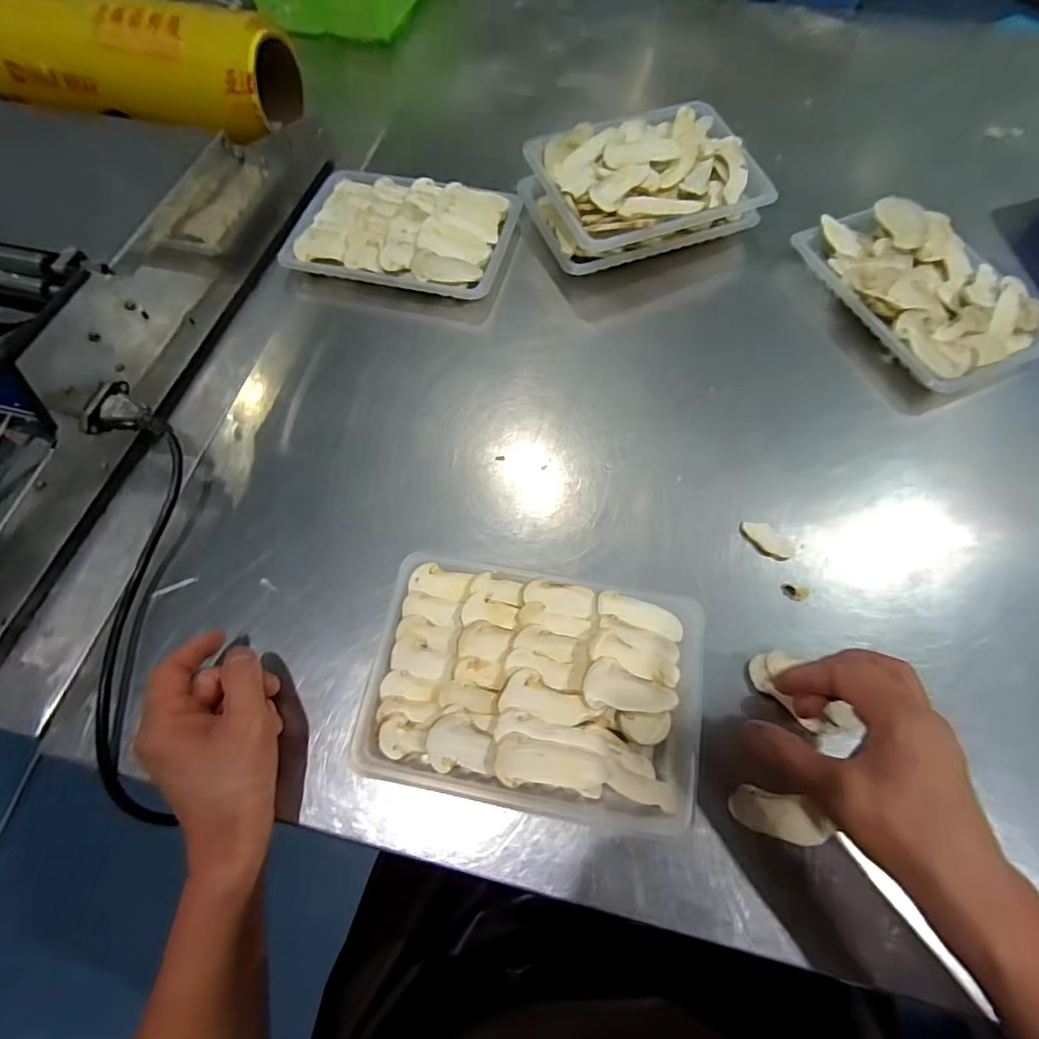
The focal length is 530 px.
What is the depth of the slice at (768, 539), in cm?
39.9
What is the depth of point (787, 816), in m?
0.316
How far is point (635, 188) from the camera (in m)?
0.483
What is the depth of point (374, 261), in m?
0.505
